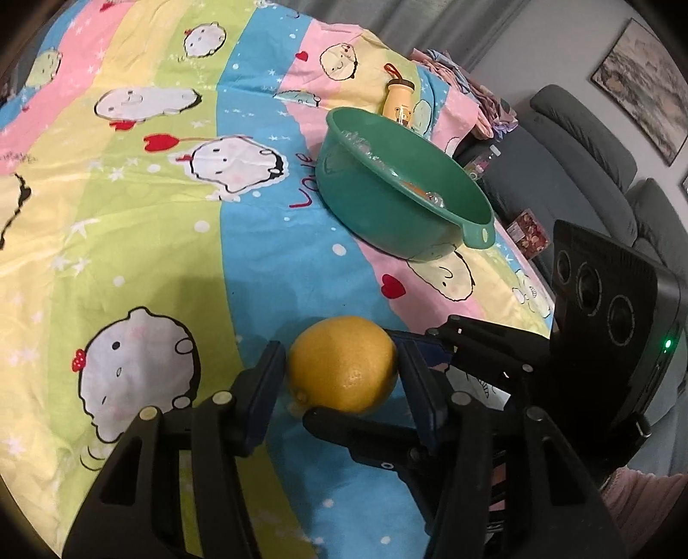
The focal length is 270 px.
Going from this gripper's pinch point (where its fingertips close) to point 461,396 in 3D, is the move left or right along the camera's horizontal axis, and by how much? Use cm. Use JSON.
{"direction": "right", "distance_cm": 3.9}

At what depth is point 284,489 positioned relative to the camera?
95mm

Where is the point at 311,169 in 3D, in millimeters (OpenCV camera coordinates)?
(-38, -126, 278)

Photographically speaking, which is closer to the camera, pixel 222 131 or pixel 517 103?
pixel 222 131

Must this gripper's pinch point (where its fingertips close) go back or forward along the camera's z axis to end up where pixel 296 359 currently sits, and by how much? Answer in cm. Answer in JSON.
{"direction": "back", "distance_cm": 2.2}

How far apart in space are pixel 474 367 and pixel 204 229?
19.7 cm

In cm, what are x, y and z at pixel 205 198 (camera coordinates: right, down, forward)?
(-11.0, -6.5, 18.0)

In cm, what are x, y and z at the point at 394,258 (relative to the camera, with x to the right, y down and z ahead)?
(4.7, -2.2, 24.7)

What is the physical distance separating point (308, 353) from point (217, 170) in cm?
19.2

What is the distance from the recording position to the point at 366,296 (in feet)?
0.652

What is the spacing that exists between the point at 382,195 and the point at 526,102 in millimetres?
1384

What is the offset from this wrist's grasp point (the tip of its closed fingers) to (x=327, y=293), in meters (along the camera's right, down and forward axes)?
(-0.012, -0.026, 0.053)

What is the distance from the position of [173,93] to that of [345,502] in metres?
0.491

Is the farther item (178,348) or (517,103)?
(517,103)

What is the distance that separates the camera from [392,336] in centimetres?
14.5

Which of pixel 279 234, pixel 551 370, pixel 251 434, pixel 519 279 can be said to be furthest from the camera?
pixel 519 279

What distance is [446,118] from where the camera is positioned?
2.087ft

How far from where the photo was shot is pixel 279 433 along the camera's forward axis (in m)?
0.112

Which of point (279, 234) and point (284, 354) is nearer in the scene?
point (284, 354)

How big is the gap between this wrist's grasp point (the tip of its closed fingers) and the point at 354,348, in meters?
0.025

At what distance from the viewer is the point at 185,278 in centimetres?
13.9

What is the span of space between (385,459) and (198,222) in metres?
0.183

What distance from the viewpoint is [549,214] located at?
636mm

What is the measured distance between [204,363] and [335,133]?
0.619ft

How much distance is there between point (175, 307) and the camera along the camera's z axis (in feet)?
0.413

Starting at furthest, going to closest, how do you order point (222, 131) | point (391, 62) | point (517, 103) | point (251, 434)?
1. point (517, 103)
2. point (391, 62)
3. point (222, 131)
4. point (251, 434)

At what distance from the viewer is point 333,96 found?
463 millimetres
